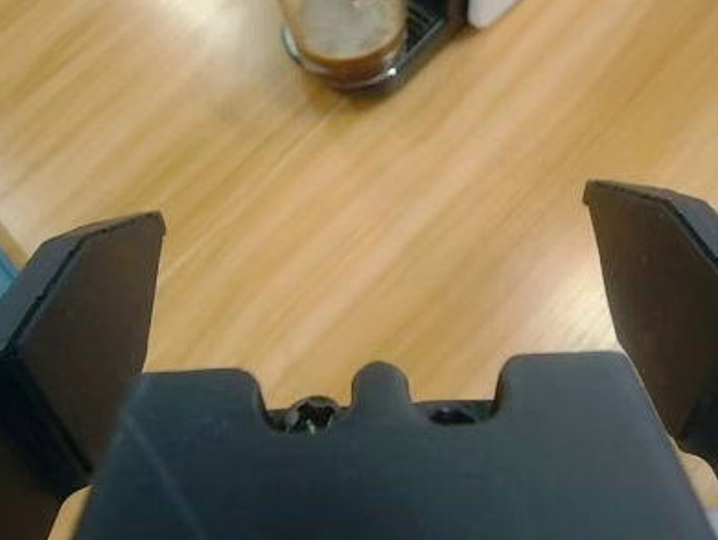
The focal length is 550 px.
What's the depth to the point at [707, 305] in meters? Format: JSON -> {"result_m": 0.080}
Find out if the coffee at [337, 54] is farther than 0.14 metres from the camera
Format: JSON -> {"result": true}
how far between the coffee at [337, 54] and the point at [707, 305]
Use meters. Format: JSON -> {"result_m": 0.247}
Tell me if the point at [672, 387] is beyond 0.04 metres from the camera. Format: JSON -> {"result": true}
Find the depth of the point at [120, 78]. Use meters. Format: JSON -> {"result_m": 0.358}
